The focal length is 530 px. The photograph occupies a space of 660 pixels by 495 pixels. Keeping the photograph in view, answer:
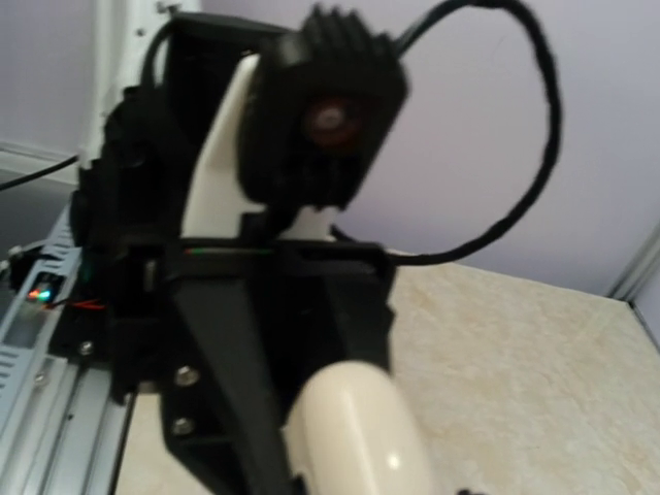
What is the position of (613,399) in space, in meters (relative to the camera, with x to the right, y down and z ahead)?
(0.360, 0.190, 0.594)

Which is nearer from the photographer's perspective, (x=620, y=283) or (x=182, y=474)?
(x=182, y=474)

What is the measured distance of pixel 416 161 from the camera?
68.3cm

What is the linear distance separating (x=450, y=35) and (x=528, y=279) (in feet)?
1.236

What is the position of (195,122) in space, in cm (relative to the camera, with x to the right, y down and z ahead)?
(-5.2, -5.1, 20.6)

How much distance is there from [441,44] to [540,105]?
0.529ft

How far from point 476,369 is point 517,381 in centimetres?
5.2

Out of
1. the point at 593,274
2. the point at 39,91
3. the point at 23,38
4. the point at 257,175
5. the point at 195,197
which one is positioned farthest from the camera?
the point at 593,274

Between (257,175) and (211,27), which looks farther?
(211,27)

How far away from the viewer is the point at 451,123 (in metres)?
0.650

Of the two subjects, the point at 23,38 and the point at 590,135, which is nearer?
the point at 23,38

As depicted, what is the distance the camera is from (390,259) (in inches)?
7.63

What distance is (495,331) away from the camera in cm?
63.2

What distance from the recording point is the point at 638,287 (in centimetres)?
81.9

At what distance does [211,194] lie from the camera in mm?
165

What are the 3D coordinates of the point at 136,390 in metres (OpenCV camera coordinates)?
(-0.066, 0.050, 0.174)

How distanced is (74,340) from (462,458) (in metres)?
0.368

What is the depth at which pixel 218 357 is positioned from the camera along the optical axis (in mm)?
130

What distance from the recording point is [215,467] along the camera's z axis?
145 millimetres

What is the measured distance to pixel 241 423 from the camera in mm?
120

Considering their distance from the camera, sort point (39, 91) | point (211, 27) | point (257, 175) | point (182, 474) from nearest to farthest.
point (257, 175), point (211, 27), point (182, 474), point (39, 91)

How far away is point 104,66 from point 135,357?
0.285m

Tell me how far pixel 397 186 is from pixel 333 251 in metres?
0.535
